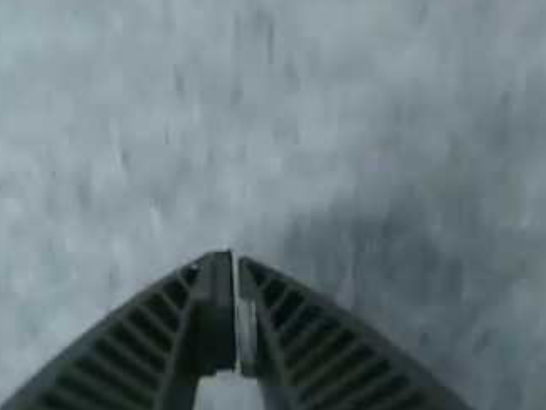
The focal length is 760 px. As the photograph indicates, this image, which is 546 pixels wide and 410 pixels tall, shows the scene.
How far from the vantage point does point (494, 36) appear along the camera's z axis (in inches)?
7.89

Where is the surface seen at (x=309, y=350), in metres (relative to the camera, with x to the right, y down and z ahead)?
(0.005, 0.020, 0.106)

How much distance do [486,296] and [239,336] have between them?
88mm

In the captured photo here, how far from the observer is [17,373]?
190mm

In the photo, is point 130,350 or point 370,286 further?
point 370,286

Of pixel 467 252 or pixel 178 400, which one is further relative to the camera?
pixel 467 252

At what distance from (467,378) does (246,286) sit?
0.271ft

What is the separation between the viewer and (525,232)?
19.0 cm

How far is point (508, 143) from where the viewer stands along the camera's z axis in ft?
0.637

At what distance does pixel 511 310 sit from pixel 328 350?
3.81 inches

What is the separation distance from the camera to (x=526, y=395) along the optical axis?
18.1 centimetres

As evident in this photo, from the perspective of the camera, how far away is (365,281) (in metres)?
0.188

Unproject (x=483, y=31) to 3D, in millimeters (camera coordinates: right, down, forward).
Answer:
(56, -46, 201)

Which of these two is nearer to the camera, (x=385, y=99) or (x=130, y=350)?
(x=130, y=350)

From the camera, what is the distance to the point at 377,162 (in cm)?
19.5

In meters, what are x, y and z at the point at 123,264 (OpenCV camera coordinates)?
(-0.037, 0.015, 0.192)

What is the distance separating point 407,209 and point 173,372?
0.340 ft

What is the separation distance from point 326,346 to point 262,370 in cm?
1.3

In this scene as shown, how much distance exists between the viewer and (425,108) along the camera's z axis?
19.8 centimetres

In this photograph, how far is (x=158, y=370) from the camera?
0.340ft

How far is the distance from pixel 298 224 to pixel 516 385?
0.205ft
